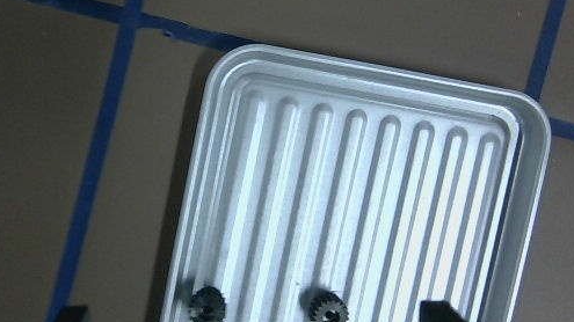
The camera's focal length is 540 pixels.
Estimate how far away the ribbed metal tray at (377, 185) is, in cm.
31.5
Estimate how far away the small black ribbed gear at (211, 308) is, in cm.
30.6
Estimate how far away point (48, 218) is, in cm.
30.6
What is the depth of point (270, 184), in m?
0.309
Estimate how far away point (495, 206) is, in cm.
31.5
